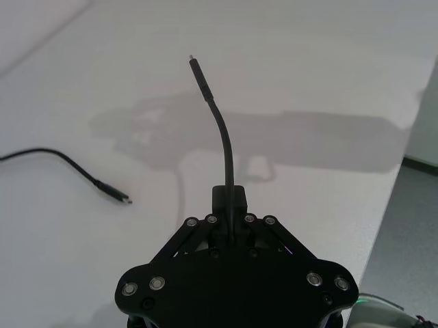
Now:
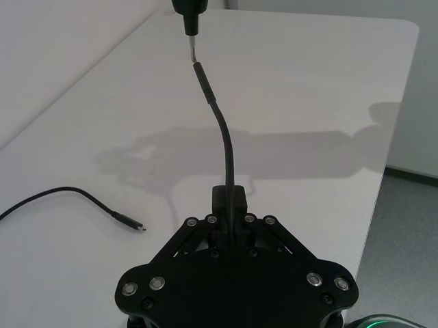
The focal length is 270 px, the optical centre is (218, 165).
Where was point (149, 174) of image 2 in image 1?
[140, 141]
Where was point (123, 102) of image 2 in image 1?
[117, 57]
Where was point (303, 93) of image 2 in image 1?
[320, 66]
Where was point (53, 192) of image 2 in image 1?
[29, 151]
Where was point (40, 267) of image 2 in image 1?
[8, 234]
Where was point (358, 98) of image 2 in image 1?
[380, 79]
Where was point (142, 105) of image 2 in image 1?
[138, 62]
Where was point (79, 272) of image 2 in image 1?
[52, 244]
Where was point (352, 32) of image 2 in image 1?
out of view
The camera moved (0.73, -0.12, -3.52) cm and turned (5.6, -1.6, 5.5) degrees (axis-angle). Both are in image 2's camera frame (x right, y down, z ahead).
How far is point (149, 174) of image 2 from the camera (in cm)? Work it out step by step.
In image 1: (140, 141)
Lens distortion: small
With the camera's turn undone = (140, 141) rotated by (-5.6, 1.6, -5.5) degrees = (148, 175)
Parallax in x = 148 - 149 = -1 px, too small to triangulate
Depth by eye ≈ 33.2 cm
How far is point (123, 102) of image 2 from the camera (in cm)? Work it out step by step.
In image 1: (117, 57)
Lens distortion: small
With the camera's turn undone = (117, 57) rotated by (-5.6, 1.6, -5.5) degrees = (120, 97)
Parallax in y = 97 - 102 = -5 px, too small to triangulate
Depth by eye ≈ 43.3 cm
